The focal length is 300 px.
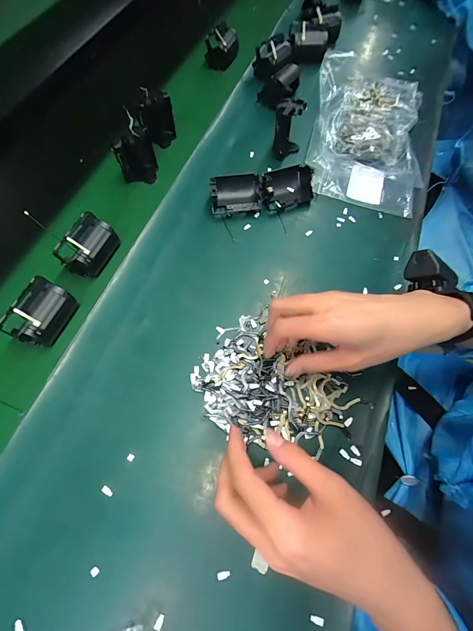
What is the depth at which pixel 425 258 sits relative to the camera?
31.0 centimetres

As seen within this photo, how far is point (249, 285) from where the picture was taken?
38.4 cm

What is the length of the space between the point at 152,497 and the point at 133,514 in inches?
0.86

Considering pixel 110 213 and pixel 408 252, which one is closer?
pixel 408 252

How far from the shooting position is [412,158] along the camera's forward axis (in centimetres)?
47.3

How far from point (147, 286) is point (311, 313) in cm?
20.7

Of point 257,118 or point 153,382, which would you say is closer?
point 153,382

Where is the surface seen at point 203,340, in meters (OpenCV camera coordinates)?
(-0.040, 0.029, 0.353)

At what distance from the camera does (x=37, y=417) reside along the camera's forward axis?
0.999 feet

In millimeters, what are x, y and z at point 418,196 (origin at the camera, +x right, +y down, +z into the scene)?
(273, -178, 445)

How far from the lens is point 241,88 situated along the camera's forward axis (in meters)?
0.501

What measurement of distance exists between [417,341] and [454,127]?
91.1cm

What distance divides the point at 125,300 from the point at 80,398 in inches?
4.74

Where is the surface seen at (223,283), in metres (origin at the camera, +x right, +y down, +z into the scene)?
(-0.016, -0.041, 0.379)

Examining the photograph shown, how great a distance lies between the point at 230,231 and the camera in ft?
1.365

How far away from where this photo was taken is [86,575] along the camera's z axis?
0.866 feet

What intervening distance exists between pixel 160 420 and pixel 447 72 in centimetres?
107.0

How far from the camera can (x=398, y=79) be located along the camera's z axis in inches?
22.38

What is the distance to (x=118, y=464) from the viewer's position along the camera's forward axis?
0.301 meters

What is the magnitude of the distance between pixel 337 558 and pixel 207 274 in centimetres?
30.2

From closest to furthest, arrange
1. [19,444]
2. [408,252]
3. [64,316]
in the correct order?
[19,444] < [64,316] < [408,252]

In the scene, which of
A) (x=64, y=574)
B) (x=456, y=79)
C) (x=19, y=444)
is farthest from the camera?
(x=456, y=79)

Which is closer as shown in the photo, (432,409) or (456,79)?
(432,409)
